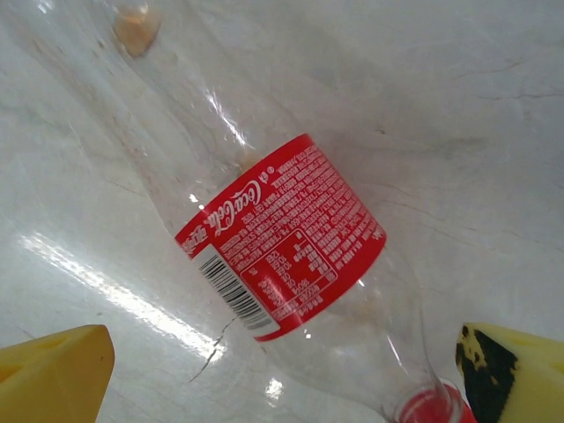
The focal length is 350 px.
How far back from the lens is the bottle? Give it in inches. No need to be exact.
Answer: 4 in
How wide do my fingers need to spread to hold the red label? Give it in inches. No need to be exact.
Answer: 2 in
